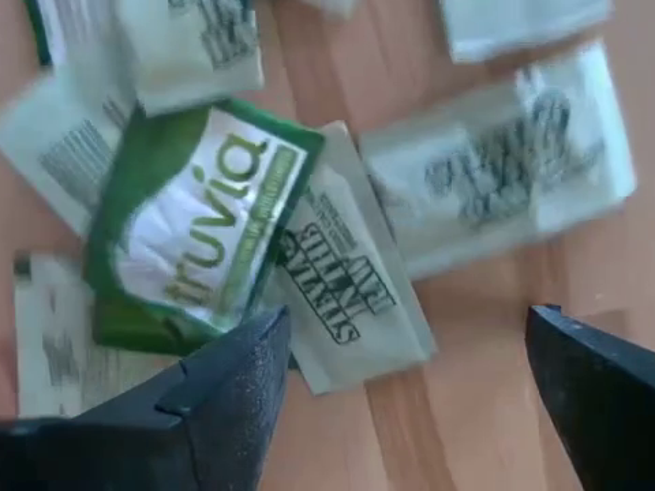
If a sheet were pulled sideways across the picture so it covered the white packet @ (502,168) before the green packet marked truvia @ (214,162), which side would it come from, right or left?
right
Suppose I mirror this picture across its horizontal axis. Would the white packet @ (502,168) then appear on the left or right?
right
If someone viewed this photo upside down, would the green packet marked truvia look higher than the pale packet @ (190,36) to them?
yes
